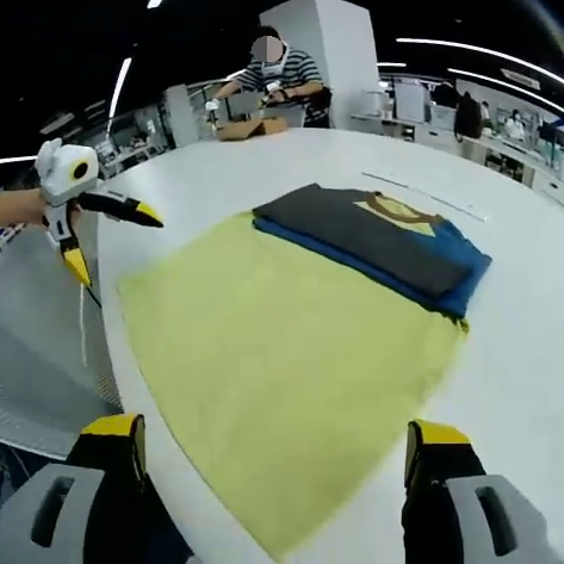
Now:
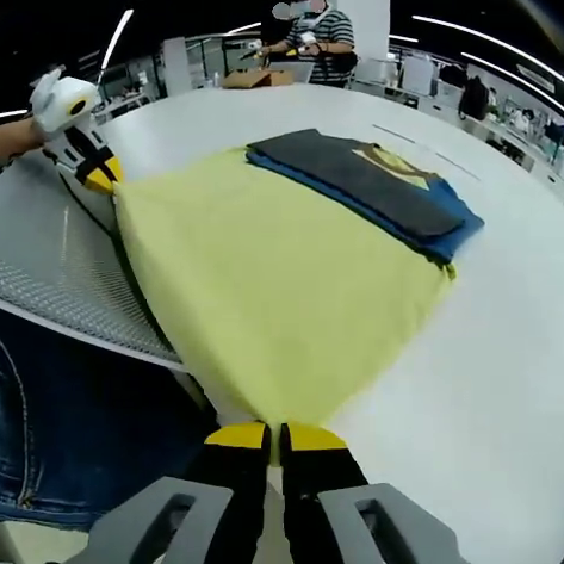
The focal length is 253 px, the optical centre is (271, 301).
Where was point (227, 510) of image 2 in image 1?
on the gripper
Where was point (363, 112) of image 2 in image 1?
[358, 156]
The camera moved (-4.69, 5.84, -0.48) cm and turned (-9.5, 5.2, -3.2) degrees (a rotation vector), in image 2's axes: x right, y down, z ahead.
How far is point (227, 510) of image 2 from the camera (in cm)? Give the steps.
Same point in image 1: it moves with the camera, so can't triangulate
Depth ≈ 4.8 cm
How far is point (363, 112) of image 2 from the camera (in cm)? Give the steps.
Same point in image 1: (358, 156)
Lens distortion: too large to triangulate
Depth ≈ 53.6 cm
